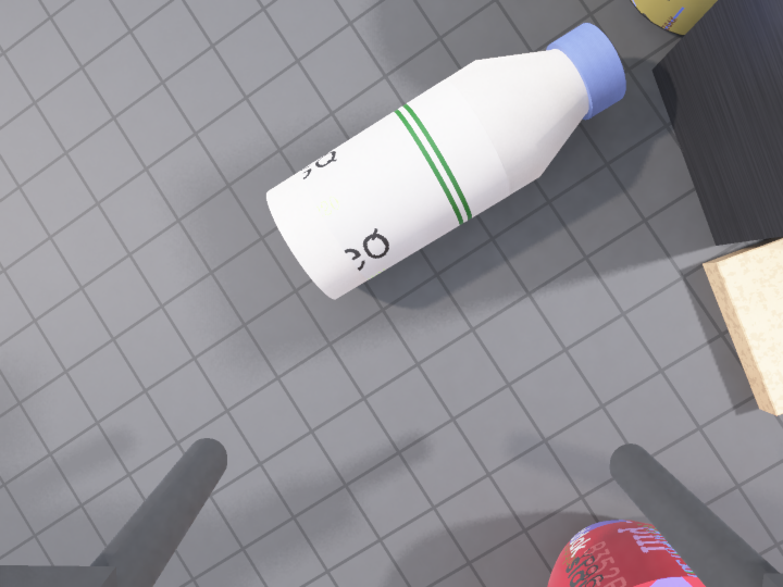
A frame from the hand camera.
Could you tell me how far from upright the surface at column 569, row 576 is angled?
about 7 deg

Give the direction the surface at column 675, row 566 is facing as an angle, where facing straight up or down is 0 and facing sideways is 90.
about 89 deg

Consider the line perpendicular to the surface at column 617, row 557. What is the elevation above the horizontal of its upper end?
about 4 deg

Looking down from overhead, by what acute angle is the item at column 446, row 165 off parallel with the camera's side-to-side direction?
about 31 deg

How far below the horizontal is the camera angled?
about 84 deg

